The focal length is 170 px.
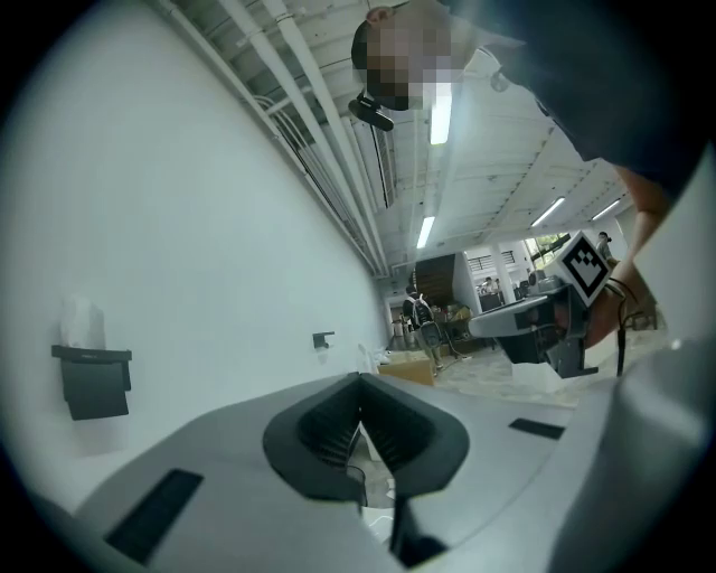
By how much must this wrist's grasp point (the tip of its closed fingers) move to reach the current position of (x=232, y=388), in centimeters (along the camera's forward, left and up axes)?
(35.7, 46.2, -30.6)

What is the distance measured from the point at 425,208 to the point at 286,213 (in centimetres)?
255.1

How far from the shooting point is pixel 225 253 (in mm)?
578

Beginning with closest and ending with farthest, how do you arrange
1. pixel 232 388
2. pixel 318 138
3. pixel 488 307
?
pixel 232 388
pixel 318 138
pixel 488 307

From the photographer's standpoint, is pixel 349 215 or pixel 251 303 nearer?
pixel 251 303

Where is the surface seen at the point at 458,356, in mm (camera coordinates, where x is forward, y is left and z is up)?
(3264, -2200, -1495)

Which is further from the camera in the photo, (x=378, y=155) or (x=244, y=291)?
(x=378, y=155)

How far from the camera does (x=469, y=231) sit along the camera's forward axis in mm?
3384

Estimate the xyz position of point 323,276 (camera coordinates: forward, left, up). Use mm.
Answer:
(1551, 326, 113)

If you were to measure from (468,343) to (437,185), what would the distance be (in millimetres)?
3446

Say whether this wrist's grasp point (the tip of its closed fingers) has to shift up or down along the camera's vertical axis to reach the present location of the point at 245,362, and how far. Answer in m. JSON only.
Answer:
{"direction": "down", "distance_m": 0.238}

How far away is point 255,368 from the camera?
0.60 meters

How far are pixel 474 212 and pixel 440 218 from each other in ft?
2.44

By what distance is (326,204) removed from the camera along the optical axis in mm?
1868

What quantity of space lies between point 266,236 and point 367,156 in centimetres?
140.8

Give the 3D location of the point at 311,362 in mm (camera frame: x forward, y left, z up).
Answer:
(1025, 307, -477)

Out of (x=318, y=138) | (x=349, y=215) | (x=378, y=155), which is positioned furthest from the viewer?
(x=349, y=215)

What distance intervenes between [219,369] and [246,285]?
366 millimetres

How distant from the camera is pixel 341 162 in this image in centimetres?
148.1

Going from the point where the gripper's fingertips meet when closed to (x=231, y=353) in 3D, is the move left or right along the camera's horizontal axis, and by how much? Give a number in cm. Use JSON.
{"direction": "left", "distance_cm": 47.9}

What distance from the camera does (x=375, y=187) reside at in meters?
1.96

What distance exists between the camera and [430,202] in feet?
8.53

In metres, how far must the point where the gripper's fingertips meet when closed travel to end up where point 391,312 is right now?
4.10

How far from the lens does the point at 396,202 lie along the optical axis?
2.59 meters

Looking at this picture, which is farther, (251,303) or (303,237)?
(303,237)

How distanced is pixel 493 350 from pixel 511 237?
280.9 centimetres

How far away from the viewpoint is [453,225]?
3182 millimetres
